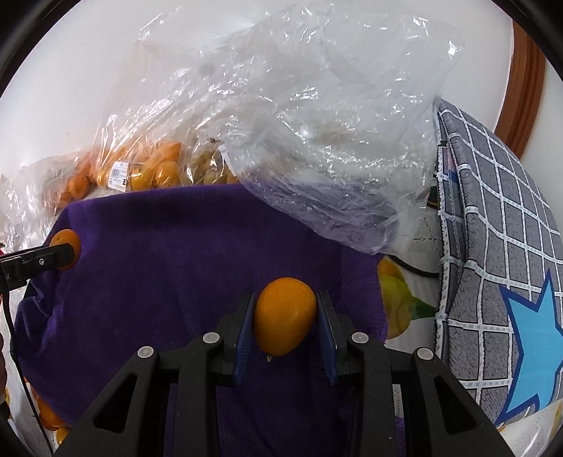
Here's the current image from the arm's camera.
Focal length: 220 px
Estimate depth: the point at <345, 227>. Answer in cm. Roughly 13.3 centimeters
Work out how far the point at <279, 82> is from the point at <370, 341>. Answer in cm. Roughly 19.7 centimeters
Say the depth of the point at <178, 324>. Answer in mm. Roughly 126 millimeters
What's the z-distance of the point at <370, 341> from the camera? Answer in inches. Roughly 2.7 inches
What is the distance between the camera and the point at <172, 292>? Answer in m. Roughly 0.142 meters
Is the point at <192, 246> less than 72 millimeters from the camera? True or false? False
